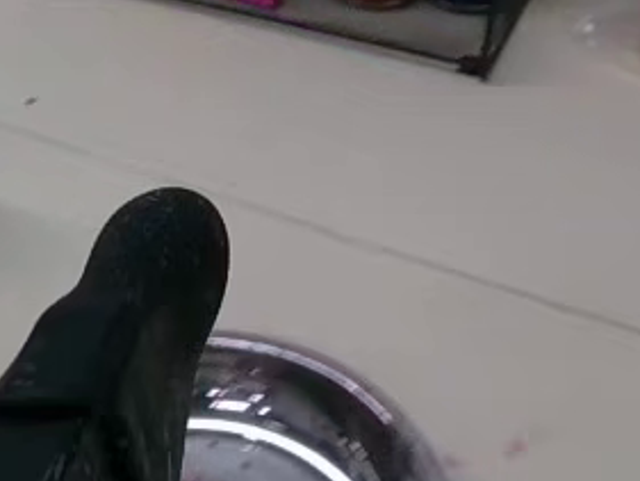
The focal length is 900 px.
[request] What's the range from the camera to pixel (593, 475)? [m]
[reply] Around 0.28 m.
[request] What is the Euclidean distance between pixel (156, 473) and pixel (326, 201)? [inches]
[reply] About 13 in, straight-line.
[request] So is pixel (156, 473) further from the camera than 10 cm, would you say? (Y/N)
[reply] N
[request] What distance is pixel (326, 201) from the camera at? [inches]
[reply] The depth is 16 in.
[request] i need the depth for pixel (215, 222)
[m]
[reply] Somewhere near 0.10 m.
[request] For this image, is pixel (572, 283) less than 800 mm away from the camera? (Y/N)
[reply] Y
